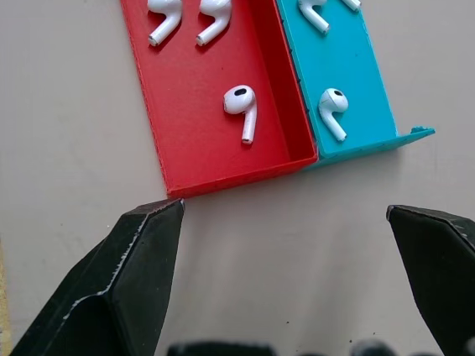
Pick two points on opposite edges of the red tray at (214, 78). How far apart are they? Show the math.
Actual size ~ 7.8 cm
Edge pixels: (144, 96), (291, 60)
Apparent size = sqrt((291 - 144)**2 + (96 - 60)**2) = 151 px
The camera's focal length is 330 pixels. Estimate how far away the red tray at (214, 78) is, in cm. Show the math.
Distance from the camera = focal length * actual size / apparent size = 330 * 7.8 / 151 = 17.0 cm
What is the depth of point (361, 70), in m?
0.20
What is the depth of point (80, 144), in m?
0.16
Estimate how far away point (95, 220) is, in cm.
15.6
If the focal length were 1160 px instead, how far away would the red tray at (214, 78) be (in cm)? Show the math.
Distance from the camera = focal length * actual size / apparent size = 1160 * 7.8 / 151 = 59.9 cm
